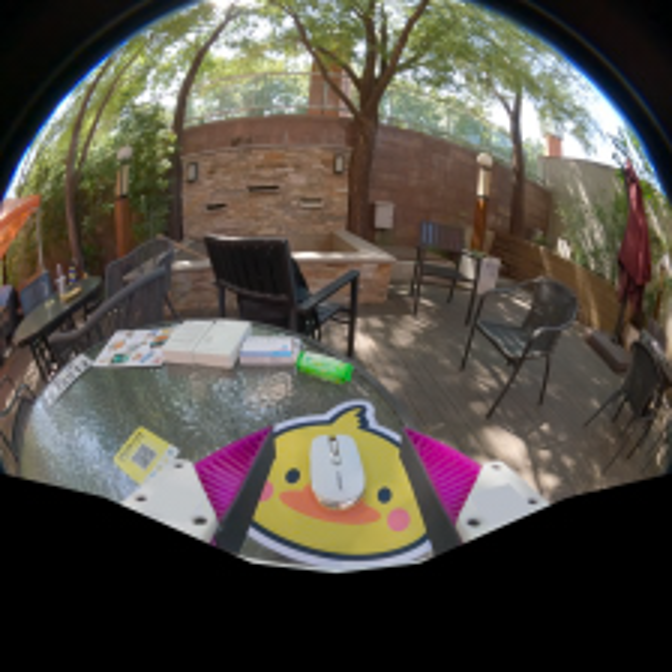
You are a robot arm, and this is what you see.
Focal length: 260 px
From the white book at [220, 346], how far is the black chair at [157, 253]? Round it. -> 2.01 m
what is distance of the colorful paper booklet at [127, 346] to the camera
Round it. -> 0.44 m
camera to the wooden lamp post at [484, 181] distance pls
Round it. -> 2.99 m
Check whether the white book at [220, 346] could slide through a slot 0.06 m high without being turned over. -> yes
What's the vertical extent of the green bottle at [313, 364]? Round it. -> 0.02 m
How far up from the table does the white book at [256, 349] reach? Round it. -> 0.02 m
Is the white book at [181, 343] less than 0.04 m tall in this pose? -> yes
